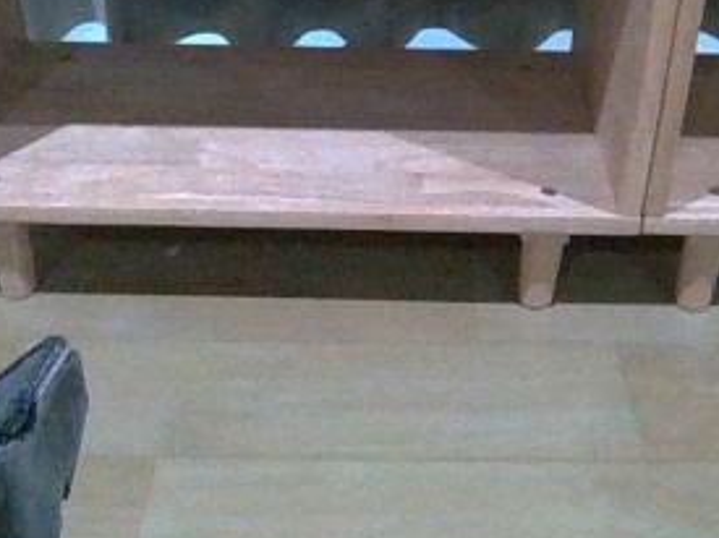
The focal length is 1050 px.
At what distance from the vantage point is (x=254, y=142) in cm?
86.6

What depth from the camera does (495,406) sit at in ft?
2.79

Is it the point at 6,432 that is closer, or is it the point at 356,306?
the point at 6,432

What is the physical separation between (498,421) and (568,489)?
83mm

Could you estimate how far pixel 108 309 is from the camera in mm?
951

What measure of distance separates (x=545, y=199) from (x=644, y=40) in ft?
0.47

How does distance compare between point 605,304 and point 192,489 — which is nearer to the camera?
point 192,489

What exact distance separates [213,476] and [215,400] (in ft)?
0.27

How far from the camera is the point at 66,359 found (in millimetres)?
98

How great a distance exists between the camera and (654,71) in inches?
28.26

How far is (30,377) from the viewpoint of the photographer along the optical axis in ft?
0.31

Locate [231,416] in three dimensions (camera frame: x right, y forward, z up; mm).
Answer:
(-101, 848, -115)

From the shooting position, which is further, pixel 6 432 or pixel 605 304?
pixel 605 304

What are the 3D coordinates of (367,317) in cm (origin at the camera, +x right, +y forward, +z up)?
(0.8, 94.3, -4.2)

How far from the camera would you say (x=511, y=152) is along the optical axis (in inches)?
33.28

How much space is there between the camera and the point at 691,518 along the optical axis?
2.487 ft

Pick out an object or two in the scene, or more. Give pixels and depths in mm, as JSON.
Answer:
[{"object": "wood floor", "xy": [484, 528], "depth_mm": 754}, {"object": "shelf", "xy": [288, 181], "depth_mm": 818}]

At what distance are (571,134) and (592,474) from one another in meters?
0.28
